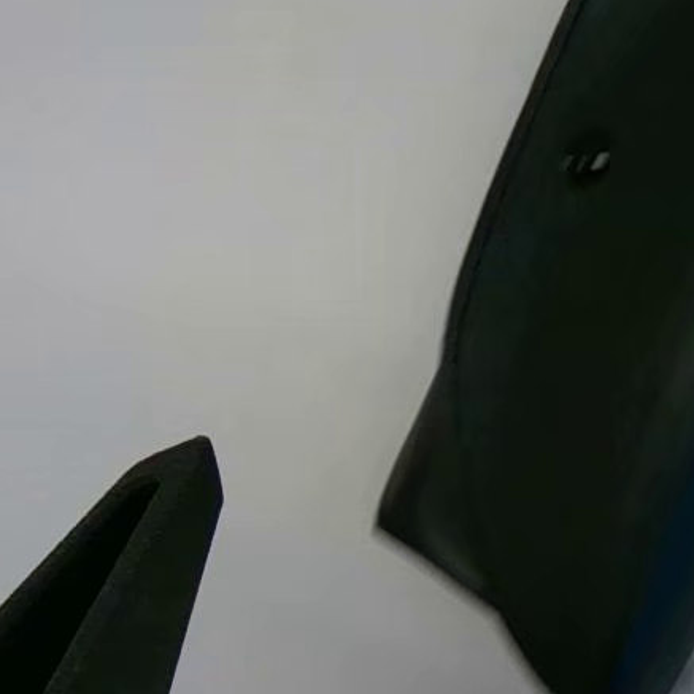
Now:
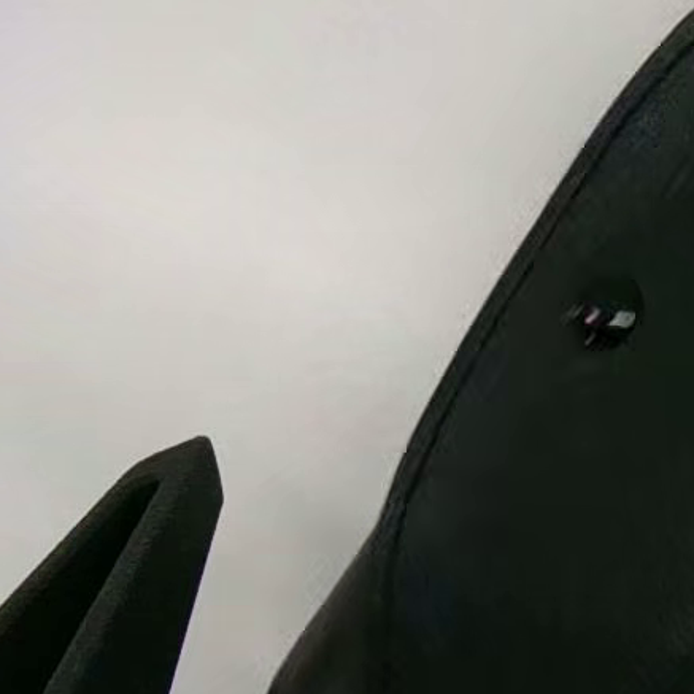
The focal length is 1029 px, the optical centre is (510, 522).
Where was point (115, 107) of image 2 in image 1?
[191, 95]
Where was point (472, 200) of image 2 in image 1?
[499, 124]
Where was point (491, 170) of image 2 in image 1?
[511, 96]
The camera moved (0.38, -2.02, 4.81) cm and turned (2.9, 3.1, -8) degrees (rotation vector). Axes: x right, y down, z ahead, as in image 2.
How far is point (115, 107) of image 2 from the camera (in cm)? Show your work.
Match in image 1: (191, 95)
Lens distortion: small
Without the rotation = (191, 95) rotated by (-2.9, -3.1, 8) degrees = (196, 105)
Disparity in x = 196 - 115 = 81 px
Pixels from centre = 196 - 510 = -314 px
Depth = (focal length * move right - pixels from centre * move ahead) / disparity = (1029 * 0.38 - (-314) * 4.81) / 81 = (391.02 - (-1510.34)) / 81 = 1901.36 / 81 = 23.5 cm
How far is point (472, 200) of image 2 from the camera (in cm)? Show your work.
Match in image 1: (499, 124)
Lens distortion: small
Without the rotation = (499, 124) rotated by (-2.9, -3.1, 8) degrees = (495, 181)
Disparity in x = 495 - 472 = 23 px
Pixels from centre = 495 - 510 = -15 px
Depth = (focal length * move right - pixels from centre * move ahead) / disparity = (1029 * 0.38 - (-15) * 4.81) / 23 = (391.02 - (-72.15)) / 23 = 463.17 / 23 = 20.1 cm
